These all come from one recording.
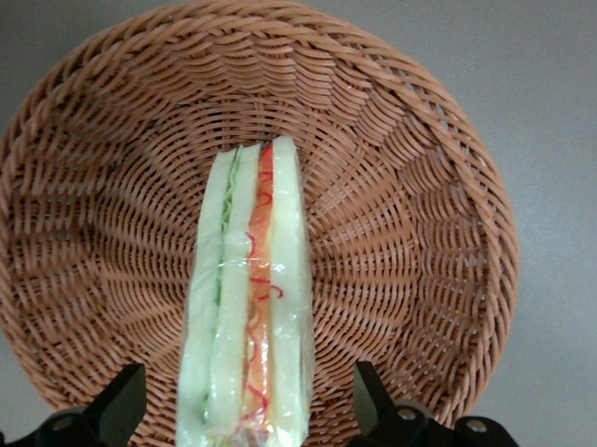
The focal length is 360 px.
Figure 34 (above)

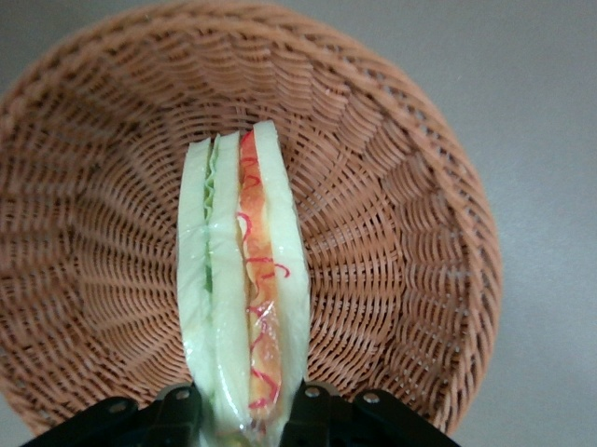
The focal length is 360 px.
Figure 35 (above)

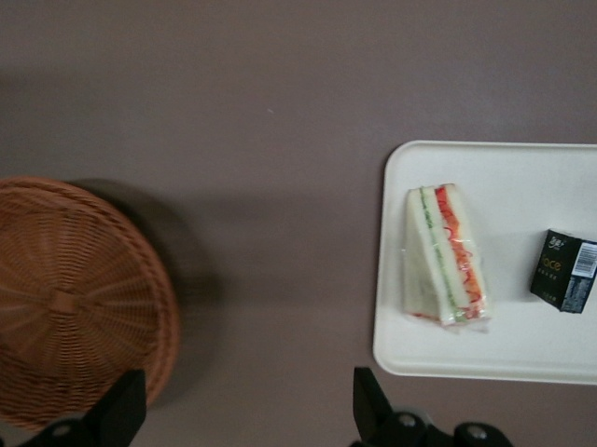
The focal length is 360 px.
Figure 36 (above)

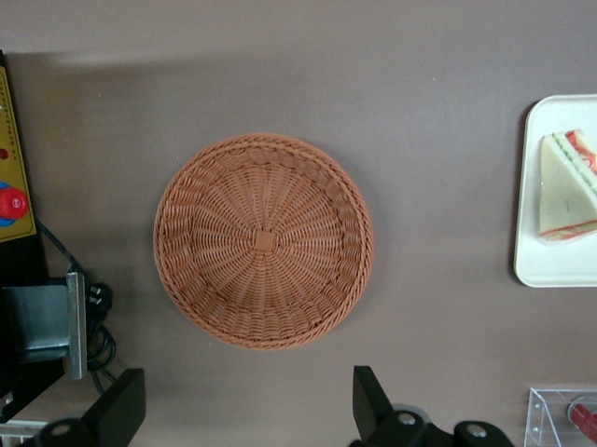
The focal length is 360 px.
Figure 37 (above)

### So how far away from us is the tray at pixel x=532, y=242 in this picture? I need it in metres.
0.518

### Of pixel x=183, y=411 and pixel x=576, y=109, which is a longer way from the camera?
pixel x=183, y=411

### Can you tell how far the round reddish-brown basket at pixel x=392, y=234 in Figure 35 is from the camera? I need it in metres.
0.216

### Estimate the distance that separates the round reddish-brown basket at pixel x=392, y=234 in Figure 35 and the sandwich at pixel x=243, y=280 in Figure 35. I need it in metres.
0.111

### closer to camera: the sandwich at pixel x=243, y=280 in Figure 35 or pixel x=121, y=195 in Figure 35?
sandwich at pixel x=243, y=280 in Figure 35

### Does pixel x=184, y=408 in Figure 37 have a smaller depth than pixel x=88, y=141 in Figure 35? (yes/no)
no

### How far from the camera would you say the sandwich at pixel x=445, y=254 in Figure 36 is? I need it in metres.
0.333

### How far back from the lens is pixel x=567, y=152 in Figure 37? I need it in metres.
0.470

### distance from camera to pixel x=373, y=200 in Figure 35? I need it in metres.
0.212

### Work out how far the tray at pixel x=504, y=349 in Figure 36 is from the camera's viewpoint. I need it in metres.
0.413

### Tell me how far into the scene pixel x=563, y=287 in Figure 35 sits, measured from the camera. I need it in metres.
0.227

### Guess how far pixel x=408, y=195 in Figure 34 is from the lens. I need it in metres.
0.221

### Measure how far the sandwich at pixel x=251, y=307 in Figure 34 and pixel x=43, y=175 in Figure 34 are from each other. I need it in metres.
0.147

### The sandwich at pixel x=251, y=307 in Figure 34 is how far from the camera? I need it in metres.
0.147

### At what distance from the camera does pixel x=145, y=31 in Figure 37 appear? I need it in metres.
0.488

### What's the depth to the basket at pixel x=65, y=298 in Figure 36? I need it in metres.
0.416

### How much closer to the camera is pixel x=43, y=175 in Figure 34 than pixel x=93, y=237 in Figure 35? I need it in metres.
0.034

